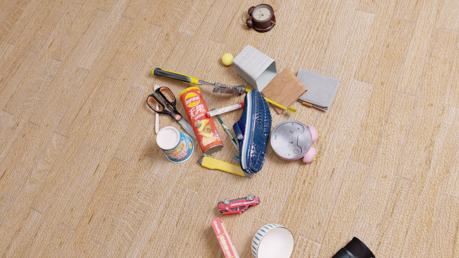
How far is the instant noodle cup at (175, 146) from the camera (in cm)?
98.9
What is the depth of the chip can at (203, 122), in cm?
101.8
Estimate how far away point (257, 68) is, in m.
0.995
